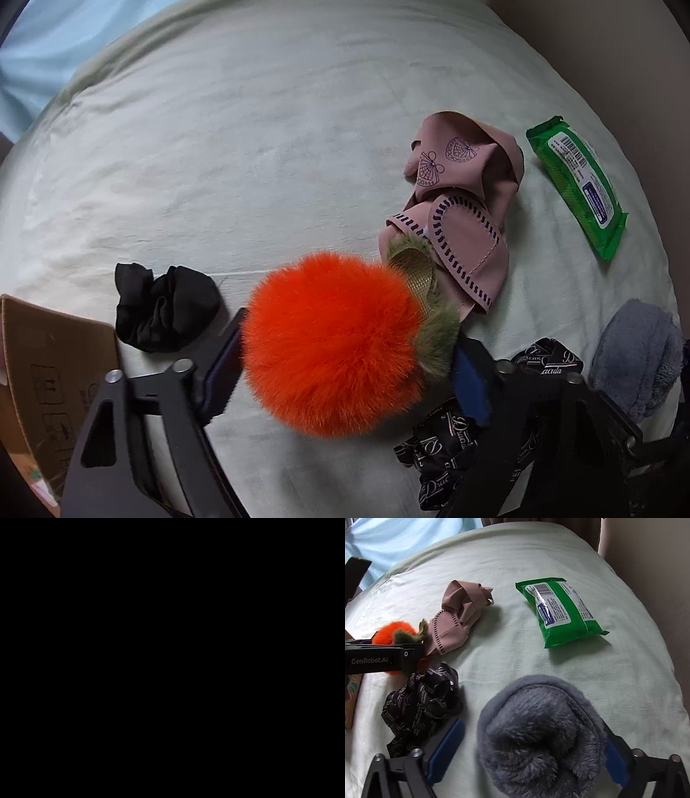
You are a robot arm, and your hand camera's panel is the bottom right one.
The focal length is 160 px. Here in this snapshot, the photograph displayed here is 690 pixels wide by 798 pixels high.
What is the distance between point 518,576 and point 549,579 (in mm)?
87

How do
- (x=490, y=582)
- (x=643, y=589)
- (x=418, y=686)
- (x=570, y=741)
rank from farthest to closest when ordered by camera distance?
(x=643, y=589) > (x=490, y=582) > (x=418, y=686) > (x=570, y=741)

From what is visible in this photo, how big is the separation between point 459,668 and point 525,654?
0.075m

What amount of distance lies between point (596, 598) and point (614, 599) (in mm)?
34

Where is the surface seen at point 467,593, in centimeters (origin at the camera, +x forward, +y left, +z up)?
(17.5, 6.1, 7.9)

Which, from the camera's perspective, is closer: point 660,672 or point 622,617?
point 660,672

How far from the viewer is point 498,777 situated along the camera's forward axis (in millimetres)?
64

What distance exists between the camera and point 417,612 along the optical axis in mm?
254

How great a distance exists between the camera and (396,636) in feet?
0.452

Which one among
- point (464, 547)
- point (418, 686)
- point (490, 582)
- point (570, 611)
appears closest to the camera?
point (418, 686)

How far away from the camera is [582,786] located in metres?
0.055

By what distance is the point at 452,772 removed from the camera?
10.8cm

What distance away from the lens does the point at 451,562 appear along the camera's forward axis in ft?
1.192

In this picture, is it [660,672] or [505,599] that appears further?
[505,599]

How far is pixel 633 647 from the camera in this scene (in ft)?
0.503

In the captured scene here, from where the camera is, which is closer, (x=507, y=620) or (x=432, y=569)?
(x=507, y=620)

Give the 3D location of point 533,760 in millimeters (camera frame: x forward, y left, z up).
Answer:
(59, -7, -45)

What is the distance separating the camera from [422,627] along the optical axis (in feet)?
0.569

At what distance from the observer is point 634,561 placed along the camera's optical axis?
34.1 cm

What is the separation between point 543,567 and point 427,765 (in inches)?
13.12

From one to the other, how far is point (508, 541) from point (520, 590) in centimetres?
33.3

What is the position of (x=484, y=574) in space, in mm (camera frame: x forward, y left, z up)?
(283, 67, 171)

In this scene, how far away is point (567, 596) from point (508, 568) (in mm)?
175
